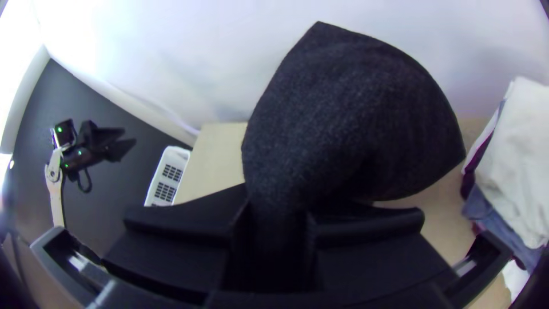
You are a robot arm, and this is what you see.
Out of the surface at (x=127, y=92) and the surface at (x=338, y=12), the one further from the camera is the surface at (x=127, y=92).
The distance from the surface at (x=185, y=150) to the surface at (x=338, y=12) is 87 centimeters.
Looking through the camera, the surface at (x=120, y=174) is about 118 centimeters away.
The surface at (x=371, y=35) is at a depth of 28 centimeters.
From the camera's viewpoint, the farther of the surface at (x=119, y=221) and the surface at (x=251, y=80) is the surface at (x=119, y=221).
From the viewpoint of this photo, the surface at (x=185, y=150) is 89 centimeters away.
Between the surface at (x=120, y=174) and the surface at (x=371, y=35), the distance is 174 centimeters.
